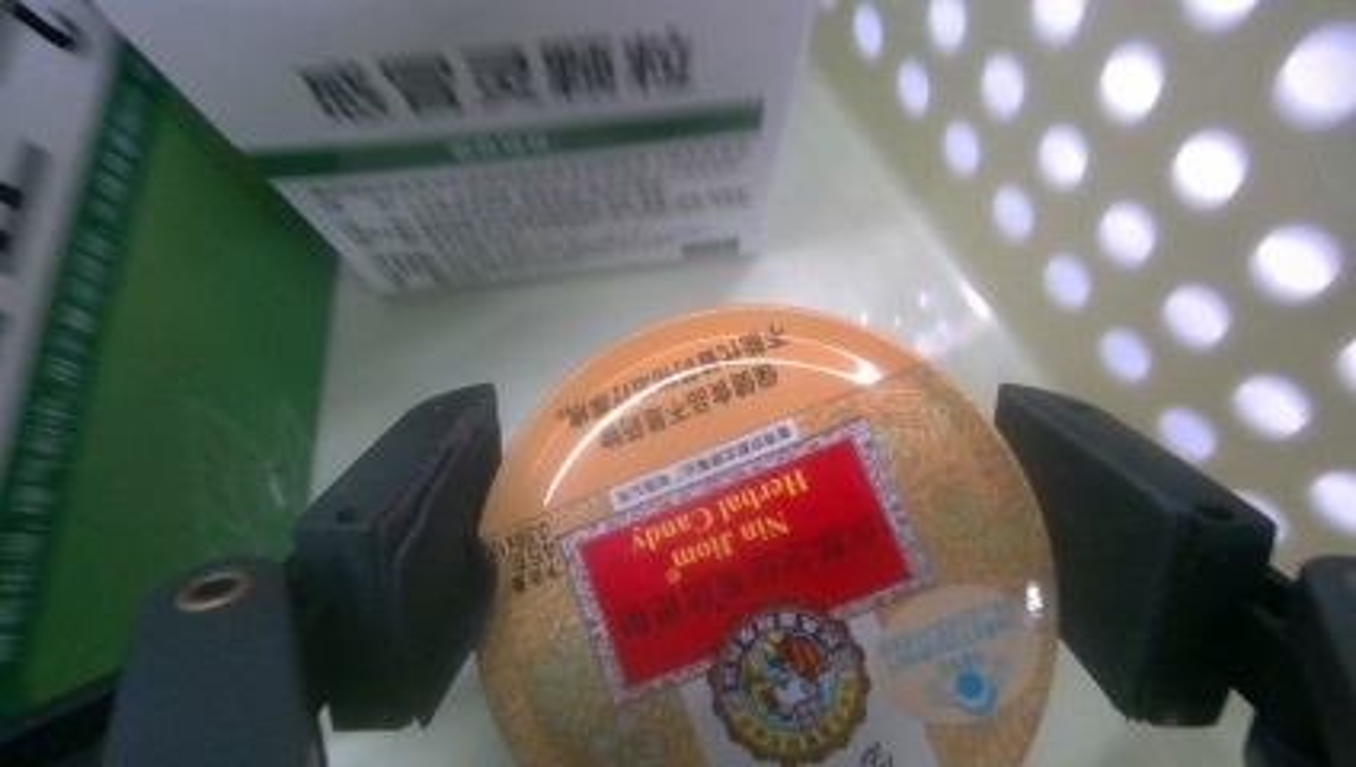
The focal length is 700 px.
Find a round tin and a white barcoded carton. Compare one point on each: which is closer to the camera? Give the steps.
Round tin: pixel (765, 535), depth ≈ 7.3 cm
White barcoded carton: pixel (497, 139), depth ≈ 9.4 cm
Depths: 7.3 < 9.4
Closer: round tin
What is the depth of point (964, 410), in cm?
7.6
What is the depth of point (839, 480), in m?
0.07
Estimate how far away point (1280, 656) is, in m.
0.06
